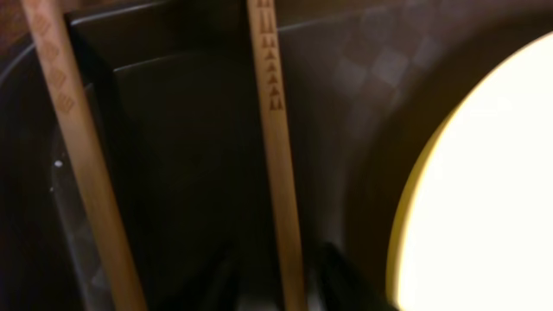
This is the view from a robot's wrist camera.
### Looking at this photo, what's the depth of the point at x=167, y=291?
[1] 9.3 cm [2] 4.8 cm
[1]

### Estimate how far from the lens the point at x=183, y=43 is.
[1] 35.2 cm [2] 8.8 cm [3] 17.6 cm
[2]

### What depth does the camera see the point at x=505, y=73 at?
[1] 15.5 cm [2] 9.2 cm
[2]

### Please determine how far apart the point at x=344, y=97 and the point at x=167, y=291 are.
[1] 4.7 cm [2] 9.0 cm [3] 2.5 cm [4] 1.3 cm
[2]

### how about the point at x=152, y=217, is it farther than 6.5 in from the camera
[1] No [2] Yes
[1]

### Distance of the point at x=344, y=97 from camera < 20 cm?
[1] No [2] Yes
[2]

